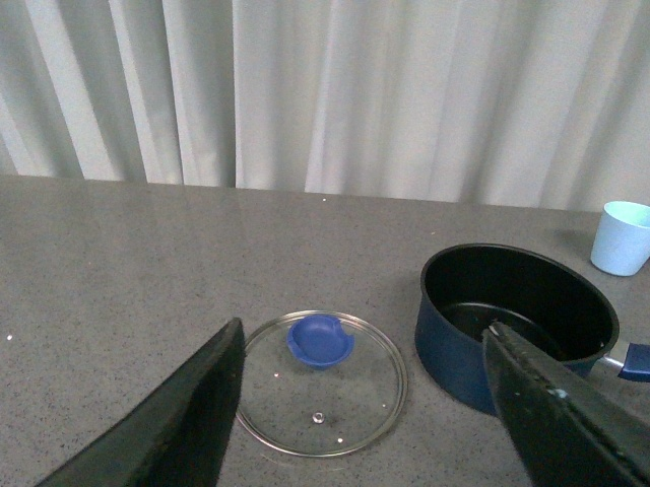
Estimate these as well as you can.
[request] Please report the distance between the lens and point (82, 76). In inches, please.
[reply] 25.9 inches, roughly.
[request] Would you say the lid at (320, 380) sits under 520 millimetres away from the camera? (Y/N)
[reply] Y.
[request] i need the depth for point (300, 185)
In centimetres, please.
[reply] The camera is 75.3 centimetres from point (300, 185).
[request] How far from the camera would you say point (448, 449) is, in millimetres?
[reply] About 329 millimetres.
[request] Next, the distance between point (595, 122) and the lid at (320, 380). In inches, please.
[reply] 24.4 inches
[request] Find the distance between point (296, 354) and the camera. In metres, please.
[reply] Estimated at 0.344 metres.
